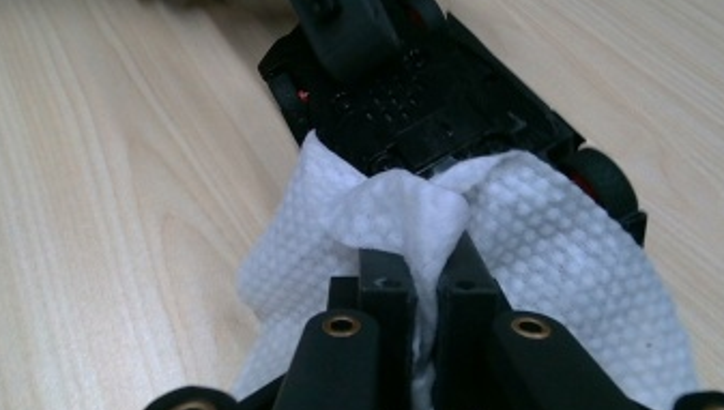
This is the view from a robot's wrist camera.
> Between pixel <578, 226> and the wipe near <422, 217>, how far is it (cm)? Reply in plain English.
The segment joining the wipe near <422, 217> and pixel <578, 226> has a length of 3.3 cm.
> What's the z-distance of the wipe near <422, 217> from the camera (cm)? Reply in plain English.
The range from the camera to the wipe near <422, 217> is 9.0 cm.
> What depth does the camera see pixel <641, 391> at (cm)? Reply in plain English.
The depth of pixel <641, 391> is 9.3 cm.
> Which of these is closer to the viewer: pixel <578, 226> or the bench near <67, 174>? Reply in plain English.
Depth-wise, of pixel <578, 226> and the bench near <67, 174>, the nearer is pixel <578, 226>.
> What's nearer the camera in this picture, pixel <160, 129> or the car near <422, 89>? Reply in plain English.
Comparing pixel <160, 129> with the car near <422, 89>, the nearer to the camera is the car near <422, 89>.
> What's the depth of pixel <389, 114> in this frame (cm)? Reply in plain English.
From the look of it, pixel <389, 114> is 14.7 cm from the camera.
